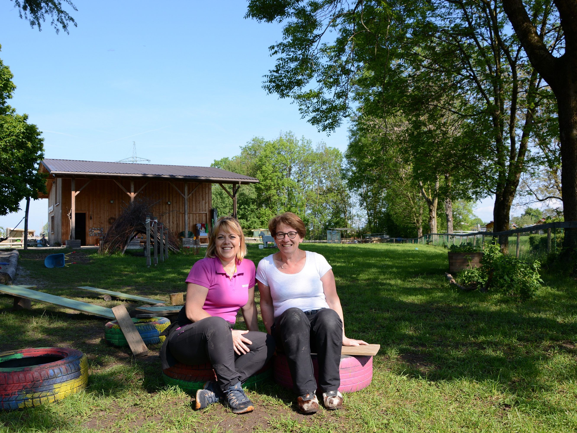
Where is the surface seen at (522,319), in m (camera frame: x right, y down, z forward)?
(3.06, 1.35, 5.43)

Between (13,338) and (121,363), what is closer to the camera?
(121,363)

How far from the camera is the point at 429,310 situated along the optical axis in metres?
6.23

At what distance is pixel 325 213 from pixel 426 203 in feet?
69.8

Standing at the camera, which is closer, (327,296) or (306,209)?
(327,296)

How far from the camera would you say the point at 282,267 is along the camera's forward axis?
349 centimetres

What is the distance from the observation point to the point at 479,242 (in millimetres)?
15602

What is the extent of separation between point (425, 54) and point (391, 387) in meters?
13.6

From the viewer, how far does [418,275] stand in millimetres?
9828

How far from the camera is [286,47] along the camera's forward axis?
37.6 feet

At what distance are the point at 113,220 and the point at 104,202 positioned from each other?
1184 mm

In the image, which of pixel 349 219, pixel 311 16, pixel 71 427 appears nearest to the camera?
pixel 71 427

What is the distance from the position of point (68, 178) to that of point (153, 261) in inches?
515

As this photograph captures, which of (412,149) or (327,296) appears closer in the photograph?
(327,296)

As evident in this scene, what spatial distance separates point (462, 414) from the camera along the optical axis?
9.23 feet

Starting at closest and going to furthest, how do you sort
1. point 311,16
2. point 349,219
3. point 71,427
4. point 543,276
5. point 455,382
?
point 71,427 < point 455,382 < point 543,276 < point 311,16 < point 349,219

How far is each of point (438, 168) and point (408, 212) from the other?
28092 millimetres

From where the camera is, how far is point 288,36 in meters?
11.4

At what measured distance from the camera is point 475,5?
13266 mm

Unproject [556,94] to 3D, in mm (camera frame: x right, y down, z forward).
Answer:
(5729, -2614, 8867)

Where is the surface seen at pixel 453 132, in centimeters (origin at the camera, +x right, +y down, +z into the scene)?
(697, -355, 1748)

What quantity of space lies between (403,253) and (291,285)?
51.2ft

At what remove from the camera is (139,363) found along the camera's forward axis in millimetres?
4035
